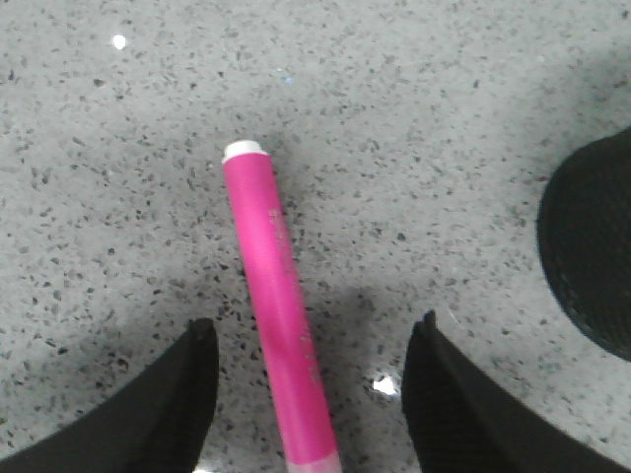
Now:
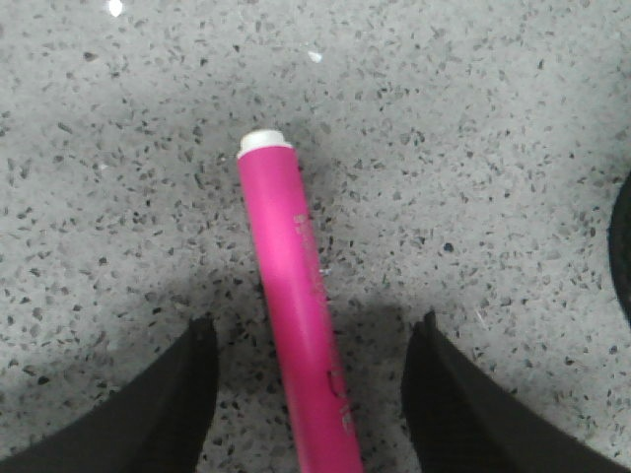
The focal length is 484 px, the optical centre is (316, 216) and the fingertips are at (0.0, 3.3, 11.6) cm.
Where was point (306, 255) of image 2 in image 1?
[279, 243]
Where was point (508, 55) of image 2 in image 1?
[448, 77]
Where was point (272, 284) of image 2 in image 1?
[253, 270]
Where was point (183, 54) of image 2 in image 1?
[176, 80]
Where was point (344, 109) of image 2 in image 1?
[311, 123]
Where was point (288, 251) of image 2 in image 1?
[264, 239]
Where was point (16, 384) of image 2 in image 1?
[39, 354]
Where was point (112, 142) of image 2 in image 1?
[118, 152]
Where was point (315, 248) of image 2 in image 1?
[288, 239]
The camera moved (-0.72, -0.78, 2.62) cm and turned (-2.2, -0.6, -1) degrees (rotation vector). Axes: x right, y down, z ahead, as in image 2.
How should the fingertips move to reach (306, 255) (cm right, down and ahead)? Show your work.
Same point in image 1: (279, 243)
Lens distortion: small
Corrected for the turn = (279, 243) rotated by (2.2, 0.6, 1) degrees = (284, 224)
Disparity in y = 224 − 255 = -31 px
Pixels from centre = 224 − 216 = 8 px
Depth = (focal length × move down − pixels from centre × move ahead) / disparity = (484 × (-0.78) − 8 × 2.62) / (-31) = (-377.52 − 20.96) / (-31) = -398.48 / (-31) = 12.9 cm
Right of the camera = (x − centre x) × depth / focal length = (306 − 316) × 12.9 / 484 = -0.3 cm
Down from the camera = (y − centre y) × depth / focal length = (255 − 216) × 12.9 / 484 = 1.0 cm
From the fingertips = (right, down, depth) − fingertips = (-0.3, 1.0, 12.9) − (0.0, 3.3, 11.6) = (-0.3, -2.3, 1.3) cm
Between the fingers? no
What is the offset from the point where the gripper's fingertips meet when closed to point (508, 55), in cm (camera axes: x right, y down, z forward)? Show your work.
Same point in image 1: (448, 77)
Lens distortion: small
Corrected for the turn = (448, 77) rotated by (2.2, 0.6, 1) degrees = (458, 59)
Disparity in x = 458 − 508 = -50 px
Pixels from centre = 458 − 316 = 142 px
Depth = (focal length × move right − pixels from centre × move ahead) / disparity = (484 × (-0.72) − 142 × 2.62) / (-50) = (-348.48 − 372.04) / (-50) = -720.52 / (-50) = 14.4 cm
Right of the camera = (x − centre x) × depth / focal length = (508 − 316) × 14.4 / 484 = 5.7 cm
Down from the camera = (y − centre y) × depth / focal length = (55 − 216) × 14.4 / 484 = -4.8 cm
From the fingertips = (right, down, depth) − fingertips = (5.7, -4.8, 14.4) − (0.0, 3.3, 11.6) = (5.7, -8.1, 2.8) cm
Between the fingers? no
